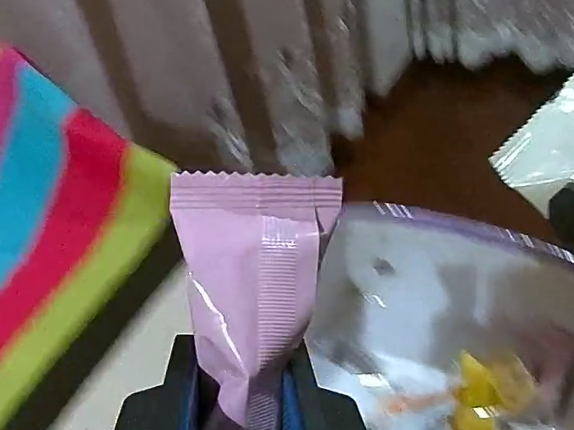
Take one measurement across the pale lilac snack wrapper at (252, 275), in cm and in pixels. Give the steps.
Real size ~ 5.5 cm
Endpoints: (245, 429), (257, 175)
Apparent size = sqrt((257 - 245)**2 + (429 - 175)**2) = 254 px
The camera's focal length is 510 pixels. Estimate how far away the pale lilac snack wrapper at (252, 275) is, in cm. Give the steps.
Depth = focal length * real size / apparent size = 510 * 5.5 / 254 = 11.0 cm
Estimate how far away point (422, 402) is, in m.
0.316
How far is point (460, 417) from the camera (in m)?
0.300
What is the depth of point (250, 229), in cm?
10.5
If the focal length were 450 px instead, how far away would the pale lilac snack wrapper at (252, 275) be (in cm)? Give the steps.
Depth = focal length * real size / apparent size = 450 * 5.5 / 254 = 9.7 cm
